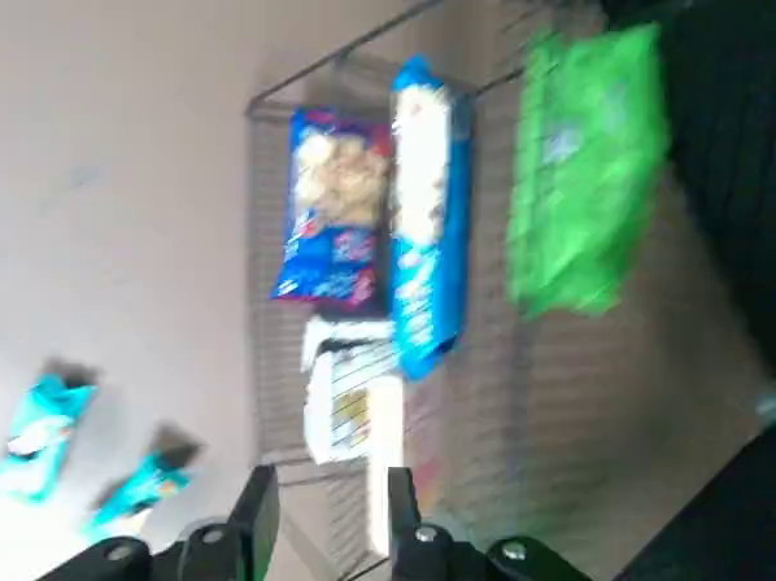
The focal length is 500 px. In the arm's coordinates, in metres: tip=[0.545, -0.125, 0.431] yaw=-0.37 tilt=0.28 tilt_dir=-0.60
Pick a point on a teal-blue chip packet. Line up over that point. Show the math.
Teal-blue chip packet: at (51, 411)
Spot straight below the gripper: (252, 298)
Error right in the image ≈ -0.202 m
Error up in the image ≈ -0.096 m
Image right, in the arm's axes = (cos(yaw), sin(yaw)) = (cos(-0.37), sin(-0.37)) = (0.932, -0.362)
Image up, in the arm's axes = (-sin(yaw), cos(yaw)) = (0.362, 0.932)
Move = error right * image right + error up * image up = -0.202 * (0.932, -0.362) + (-0.096) * (0.362, 0.932) = (-0.223, -0.016) m
Goal = tip + move = (0.545, -0.125) + (-0.223, -0.016) = (0.322, -0.141) m
Distance to move = sqrt((-0.223)^2 + (-0.016)^2) = 0.224 m
Lined up to begin with (within 0.02 m)? 0.224 >= 0.02, so no
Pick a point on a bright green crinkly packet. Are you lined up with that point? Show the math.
Bright green crinkly packet: at (592, 135)
Spot straight below the gripper: (252, 298)
Error right in the image ≈ 0.119 m
Error up in the image ≈ 0.116 m
Image right, in the arm's axes = (cos(yaw), sin(yaw)) = (cos(-0.37), sin(-0.37)) = (0.932, -0.362)
Image up, in the arm's axes = (-sin(yaw), cos(yaw)) = (0.362, 0.932)
Move = error right * image right + error up * image up = 0.119 * (0.932, -0.362) + 0.116 * (0.362, 0.932) = (0.153, 0.065) m
Goal = tip + move = (0.545, -0.125) + (0.153, 0.065) = (0.698, -0.060) m
Distance to move = sqrt(0.153^2 + 0.065^2) = 0.166 m
Lined up (within 0.02 m)? 0.166 >= 0.02, so no
